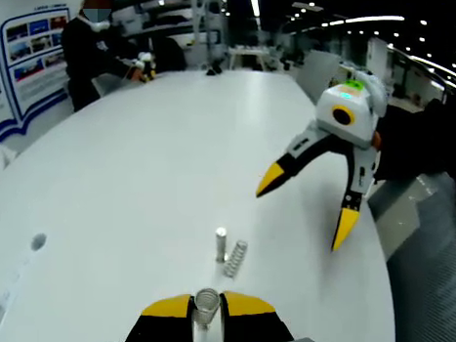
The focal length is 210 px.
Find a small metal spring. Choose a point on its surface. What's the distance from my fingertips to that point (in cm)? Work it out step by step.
Where the fingertips would meet: at (207, 294), depth ≈ 11.6 cm
Small metal spring: at (230, 270), depth ≈ 25.2 cm
Ahead = object depth − fingertip depth = 25.2 − 11.6 = 13.6 cm
Right of the fingertips ≈ 3.3 cm
Down from the fingertips ≈ 3.4 cm
Distance = √(ahead² + right² + down²) = √(13.6² + 3.3² + 3.4²) = 14.4 cm
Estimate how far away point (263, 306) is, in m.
0.09
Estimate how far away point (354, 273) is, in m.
0.22
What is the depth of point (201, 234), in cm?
30.0
